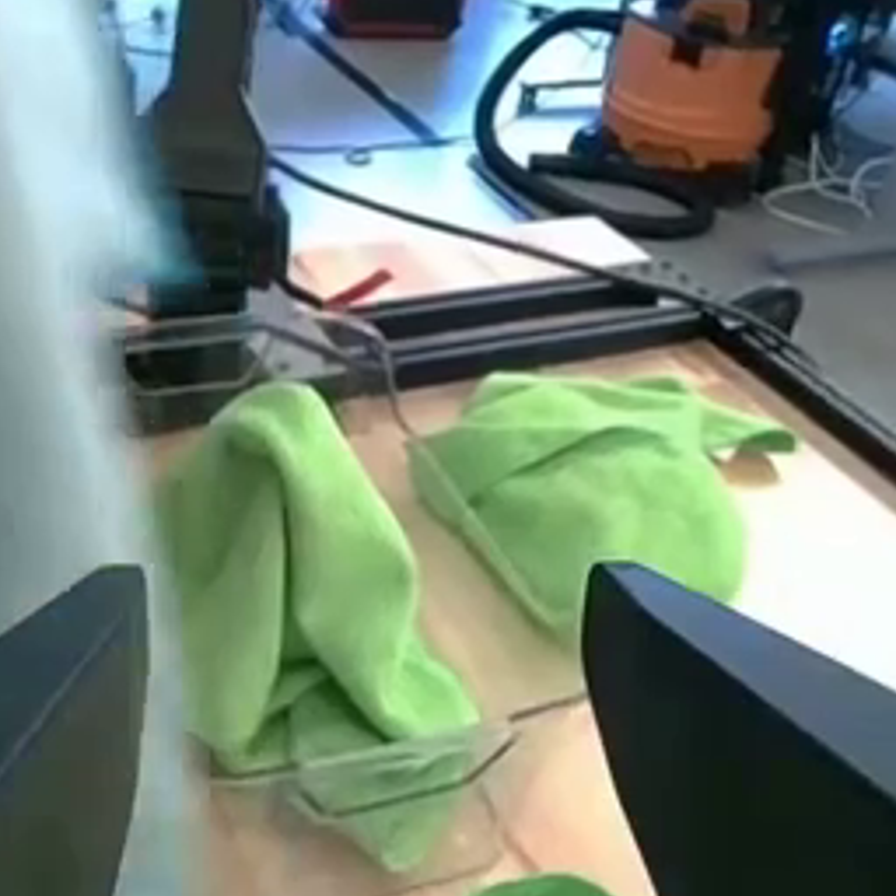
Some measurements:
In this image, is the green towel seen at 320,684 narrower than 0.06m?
no
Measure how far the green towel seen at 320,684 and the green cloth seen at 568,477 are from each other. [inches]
Roughly 7.4in.
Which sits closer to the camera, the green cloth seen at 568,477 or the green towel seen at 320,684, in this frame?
The green towel is nearer.
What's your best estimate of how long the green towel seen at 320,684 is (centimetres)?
Estimated 17.5cm.
